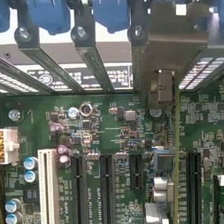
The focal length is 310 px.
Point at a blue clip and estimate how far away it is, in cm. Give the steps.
Pixel: (48, 2)
Opposite edges: (29, 9), (66, 1)
Span in pixels = sqrt((66 - 29)**2 + (9 - 1)**2) = 38 px
Physical span ~ 1.2 cm
Depth = focal length * physical span / span in pixels = 310 * 1.2 / 38 = 9.8 cm
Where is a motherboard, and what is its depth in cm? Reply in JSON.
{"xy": [106, 123], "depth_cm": 22.0}
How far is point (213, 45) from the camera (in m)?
0.112
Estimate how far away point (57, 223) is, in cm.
21.7
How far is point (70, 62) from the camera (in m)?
0.138
